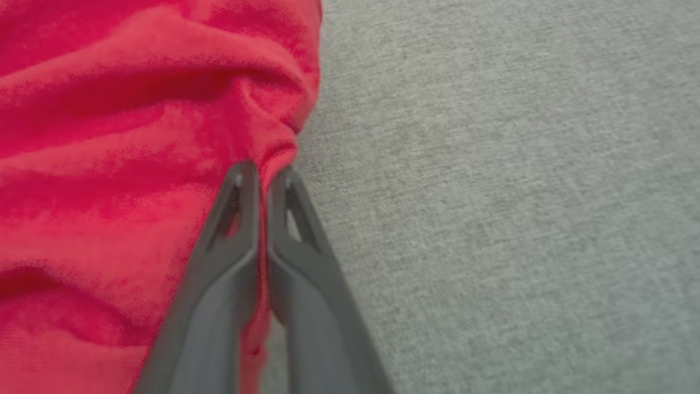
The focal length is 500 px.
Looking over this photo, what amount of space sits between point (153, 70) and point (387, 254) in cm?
7.3

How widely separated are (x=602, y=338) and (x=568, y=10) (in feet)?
0.360

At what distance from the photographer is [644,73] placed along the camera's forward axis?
167 mm

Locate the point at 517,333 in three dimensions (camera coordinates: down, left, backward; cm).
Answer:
(3.0, -3.7, -12.6)

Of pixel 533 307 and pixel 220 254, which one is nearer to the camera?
pixel 220 254

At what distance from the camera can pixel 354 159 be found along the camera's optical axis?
0.144 meters

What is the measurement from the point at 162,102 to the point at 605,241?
112 millimetres

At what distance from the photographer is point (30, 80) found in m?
0.089

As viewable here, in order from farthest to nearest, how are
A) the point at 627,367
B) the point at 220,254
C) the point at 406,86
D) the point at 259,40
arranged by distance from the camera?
1. the point at 406,86
2. the point at 627,367
3. the point at 259,40
4. the point at 220,254

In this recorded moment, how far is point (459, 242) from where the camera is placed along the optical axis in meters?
0.135

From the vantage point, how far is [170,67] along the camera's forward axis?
0.093 metres

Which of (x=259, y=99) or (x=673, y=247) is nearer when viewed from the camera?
(x=259, y=99)

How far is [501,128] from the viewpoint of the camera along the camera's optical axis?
0.501 feet

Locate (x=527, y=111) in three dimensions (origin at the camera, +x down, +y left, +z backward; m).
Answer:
(-0.026, -0.051, -0.156)

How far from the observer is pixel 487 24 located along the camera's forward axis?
0.173 meters

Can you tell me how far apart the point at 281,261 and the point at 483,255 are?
0.071 meters

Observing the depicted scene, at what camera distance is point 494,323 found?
0.126 meters

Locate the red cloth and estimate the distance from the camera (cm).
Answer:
(3, 157), 8.9 cm
